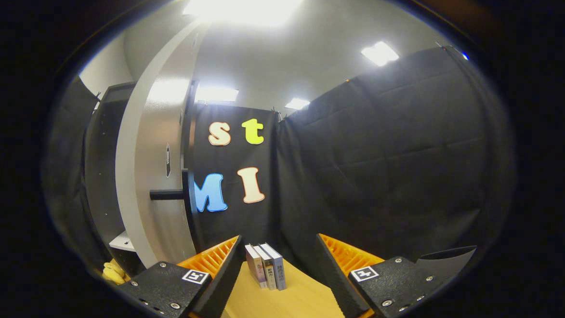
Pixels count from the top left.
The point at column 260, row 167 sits 123.2cm from the camera.
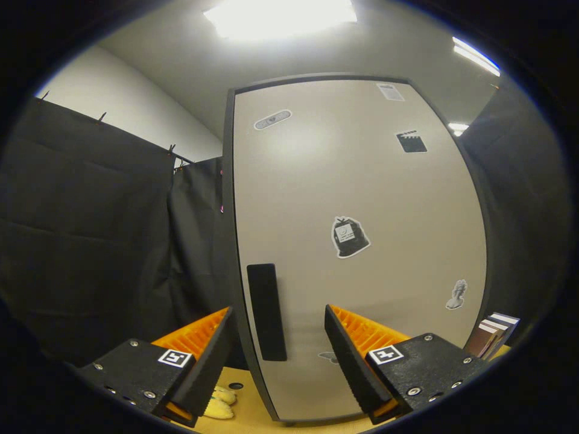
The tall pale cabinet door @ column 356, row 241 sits 20.3cm from the camera.
